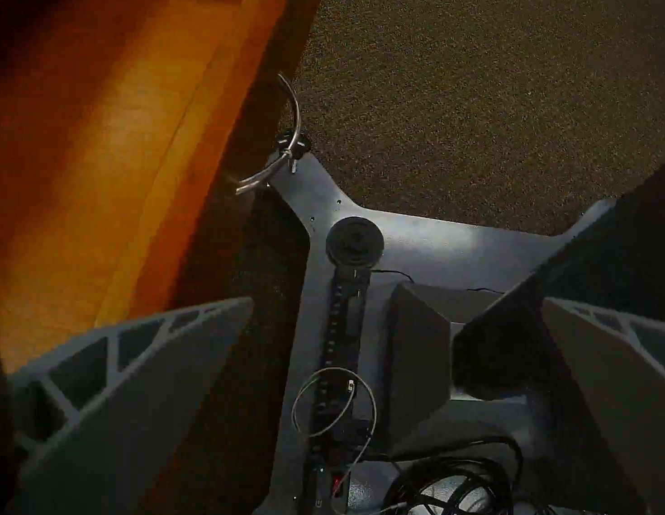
The range from the camera to the spot at pixel column 556, row 191 is 37.4 inches.
The scene depth at the spot at pixel column 390, row 387 is 24.8 inches.
Measured from the camera, the spot at pixel column 249, row 384 is 30.1 inches away.
The Euclidean distance from the spot at pixel column 556, row 191 to the spot at pixel column 390, row 387 measures 24.9 inches.
From the lens, the spot at pixel column 256, row 399 is about 29.7 inches away.
The scene depth at the spot at pixel column 203, row 280 is 9.8 inches.
